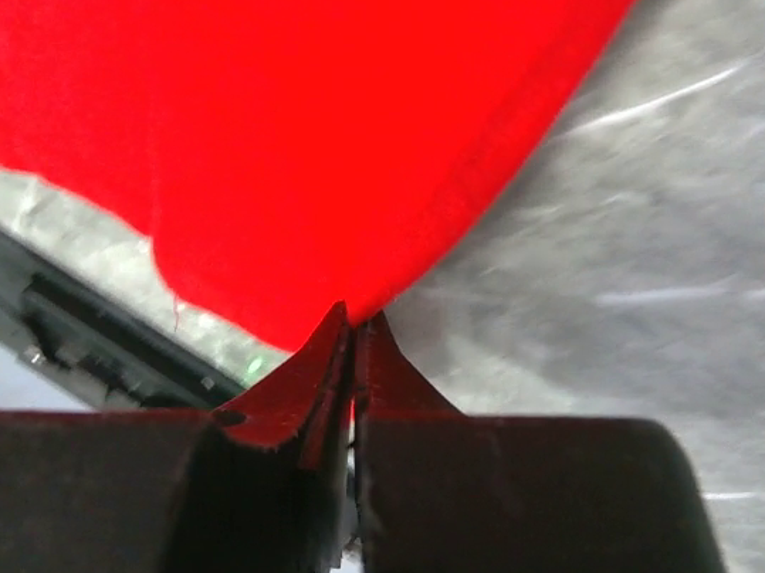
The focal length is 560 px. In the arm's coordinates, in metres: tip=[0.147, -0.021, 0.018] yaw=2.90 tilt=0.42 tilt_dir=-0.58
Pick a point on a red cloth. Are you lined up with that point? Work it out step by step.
Red cloth: at (301, 92)
Going straight down, the gripper lands at: (372, 289)
Gap right in the picture ~ -0.015 m
Gap up in the picture ~ 0.057 m
Picture right, in the arm's axes = (cos(yaw), sin(yaw)) = (cos(2.90), sin(2.90)) = (-0.971, 0.239)
Picture up, in the arm's axes = (-sin(yaw), cos(yaw)) = (-0.239, -0.971)
Move = gap right * picture right + gap up * picture up = -0.015 * (-0.971, 0.239) + 0.057 * (-0.239, -0.971) = (0.001, -0.059) m
New position = tip + move = (0.147, -0.021) + (0.001, -0.059) = (0.148, -0.080) m
Distance to move = sqrt(0.001**2 + (-0.059)**2) = 0.059 m
Lined up (within 0.02 m)? 0.059 >= 0.02, so no
